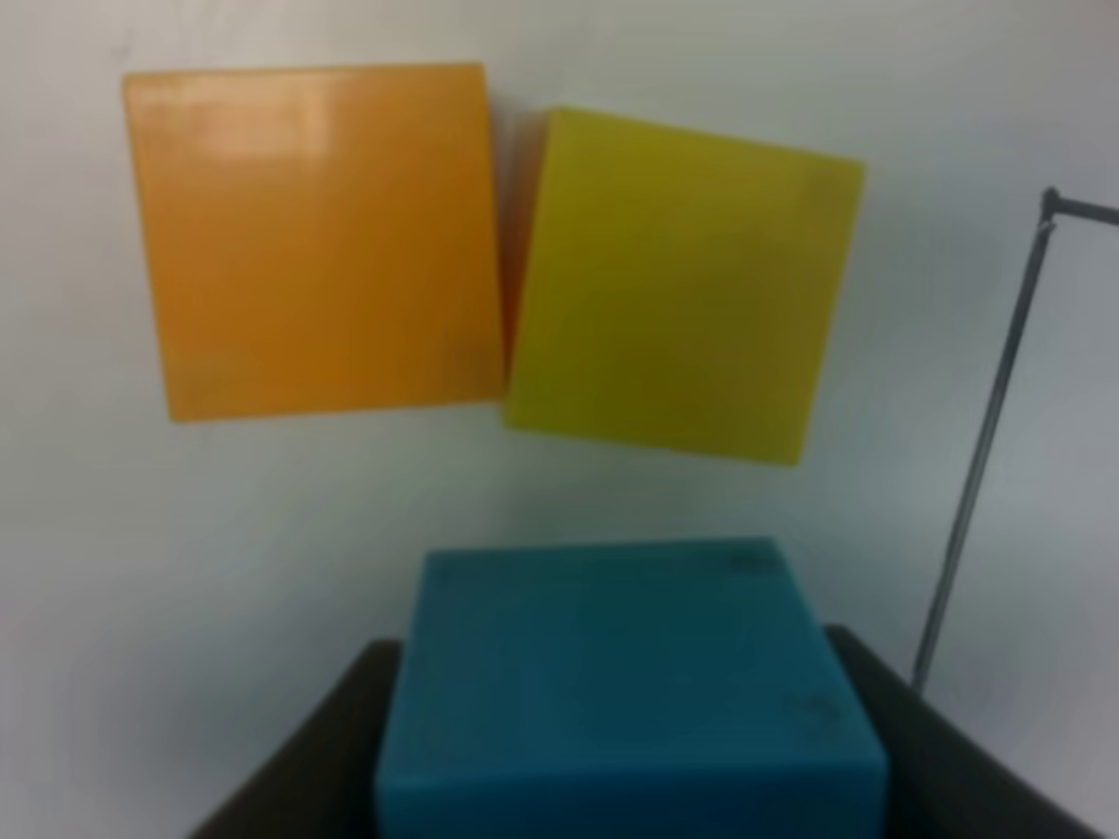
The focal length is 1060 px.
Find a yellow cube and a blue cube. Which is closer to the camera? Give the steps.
Yellow cube: pixel (686, 254), depth ≈ 13.5 cm
Blue cube: pixel (696, 726), depth ≈ 10.1 cm
Compare the depths: 10.1 < 13.5
Closer to the camera: blue cube
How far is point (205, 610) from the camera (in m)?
0.173
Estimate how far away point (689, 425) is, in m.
0.141
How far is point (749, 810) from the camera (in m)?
0.098
